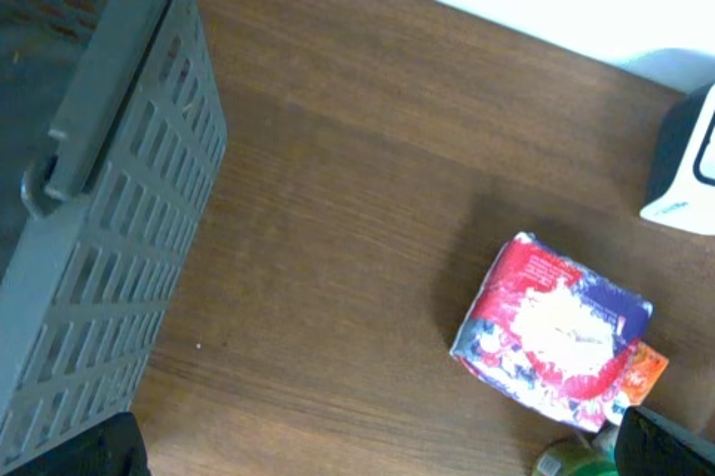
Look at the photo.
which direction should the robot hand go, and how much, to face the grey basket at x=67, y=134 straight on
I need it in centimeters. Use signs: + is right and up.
-11.8, +3.9
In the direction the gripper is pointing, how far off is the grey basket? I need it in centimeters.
11.0
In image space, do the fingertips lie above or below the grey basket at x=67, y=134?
below
